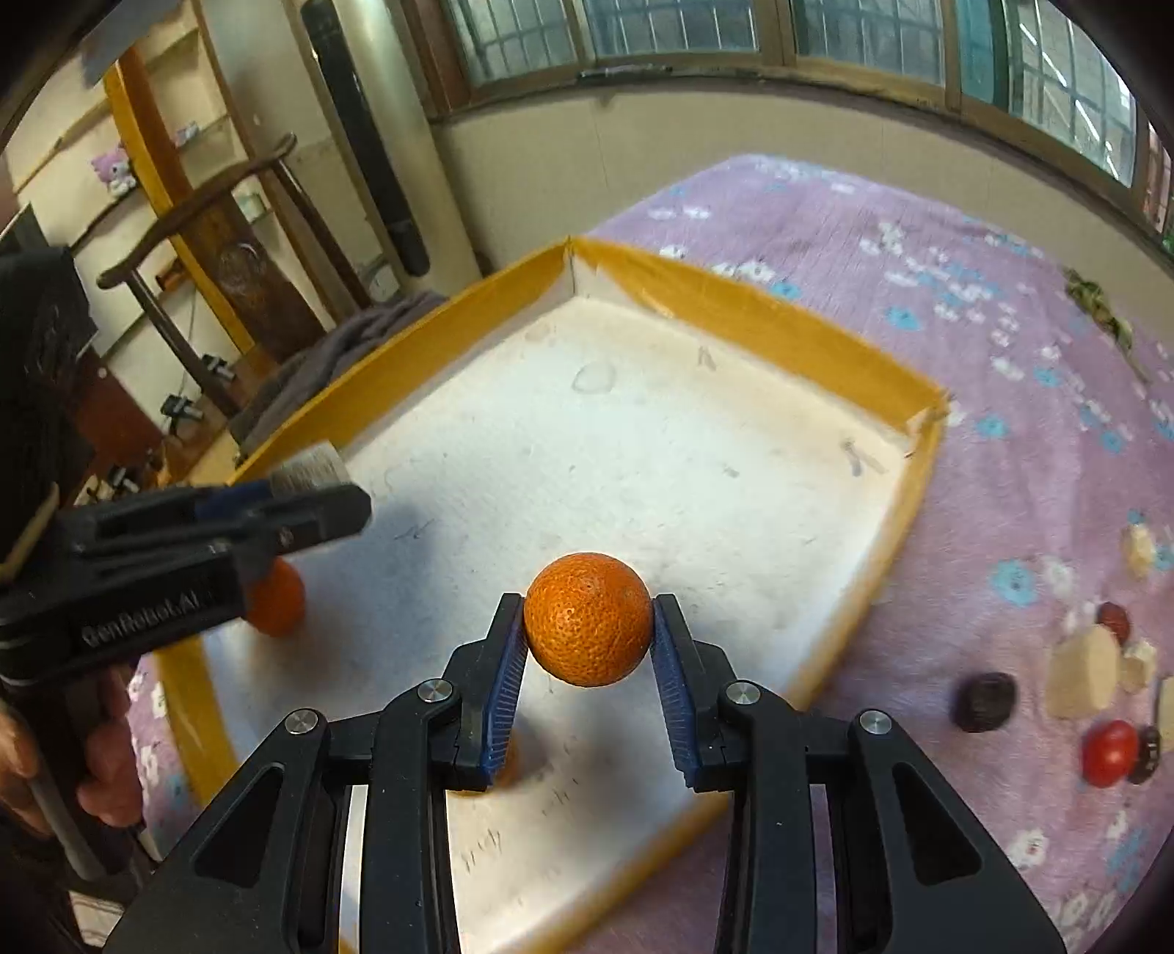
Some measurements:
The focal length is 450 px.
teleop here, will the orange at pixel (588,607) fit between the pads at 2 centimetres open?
No.
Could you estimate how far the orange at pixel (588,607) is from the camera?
10.2 centimetres.
